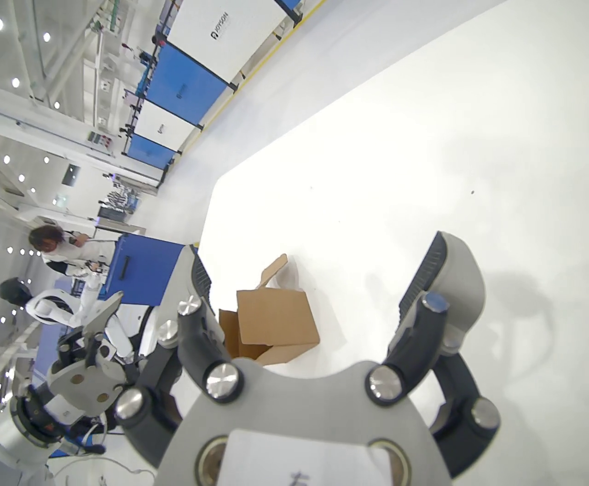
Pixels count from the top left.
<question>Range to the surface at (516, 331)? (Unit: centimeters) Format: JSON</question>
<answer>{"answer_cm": 18.0}</answer>
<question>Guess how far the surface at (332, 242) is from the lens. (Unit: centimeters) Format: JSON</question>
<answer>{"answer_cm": 34.8}</answer>
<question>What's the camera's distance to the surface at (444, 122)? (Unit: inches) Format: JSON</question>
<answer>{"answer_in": 10.9}</answer>
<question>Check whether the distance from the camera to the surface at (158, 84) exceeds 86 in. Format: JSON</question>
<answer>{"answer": true}</answer>
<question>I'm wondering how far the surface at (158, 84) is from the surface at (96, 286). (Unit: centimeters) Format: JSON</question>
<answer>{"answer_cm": 366.0}</answer>
